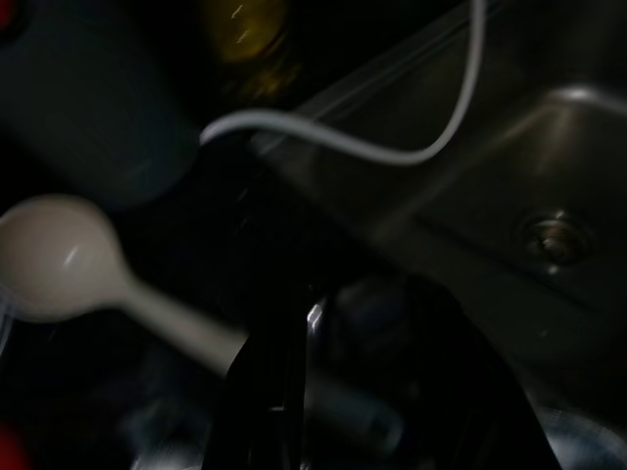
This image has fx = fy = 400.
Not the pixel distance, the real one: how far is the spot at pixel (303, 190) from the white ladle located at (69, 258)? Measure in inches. 6.4in
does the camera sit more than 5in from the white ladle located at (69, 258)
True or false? True
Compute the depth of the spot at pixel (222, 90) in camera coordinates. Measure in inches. Depth: 14.4in.
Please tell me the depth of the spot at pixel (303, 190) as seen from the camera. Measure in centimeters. Maybe 29.7cm.
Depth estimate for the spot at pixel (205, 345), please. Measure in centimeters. 19.9cm.
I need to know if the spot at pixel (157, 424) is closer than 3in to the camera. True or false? False
